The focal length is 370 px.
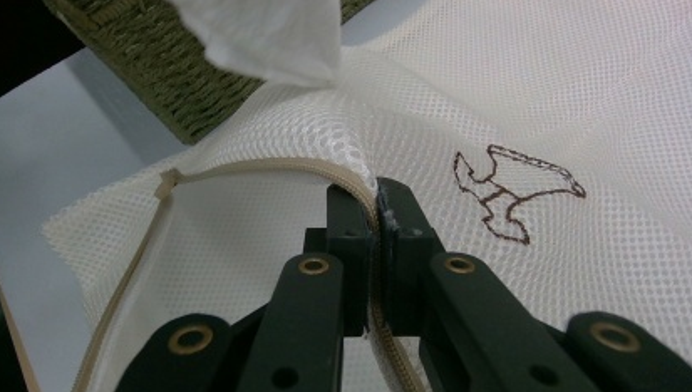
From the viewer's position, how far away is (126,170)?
1.019 ft

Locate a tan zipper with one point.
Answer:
[242,168]

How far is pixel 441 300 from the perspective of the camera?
6.5 centimetres

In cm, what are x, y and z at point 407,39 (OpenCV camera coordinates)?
(5.3, -13.5, 31.4)

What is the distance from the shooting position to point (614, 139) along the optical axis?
237 millimetres

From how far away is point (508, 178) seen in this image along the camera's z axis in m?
0.220

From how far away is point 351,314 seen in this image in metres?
0.080

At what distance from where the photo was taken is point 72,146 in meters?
0.340

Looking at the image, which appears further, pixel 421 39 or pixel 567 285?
pixel 421 39

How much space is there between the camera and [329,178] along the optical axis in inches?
4.28

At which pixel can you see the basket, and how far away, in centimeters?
[158,72], 25.1 centimeters

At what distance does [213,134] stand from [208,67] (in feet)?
0.189

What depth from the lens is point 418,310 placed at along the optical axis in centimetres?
8.0

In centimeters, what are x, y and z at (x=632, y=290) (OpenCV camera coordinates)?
(14.8, 4.9, 18.7)

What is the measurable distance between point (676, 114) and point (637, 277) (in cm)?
12.0

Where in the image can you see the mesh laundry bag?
(526, 89)

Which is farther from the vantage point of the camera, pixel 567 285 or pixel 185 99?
pixel 185 99

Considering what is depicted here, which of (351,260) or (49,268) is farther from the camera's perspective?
(49,268)

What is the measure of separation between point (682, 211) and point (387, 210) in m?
0.214
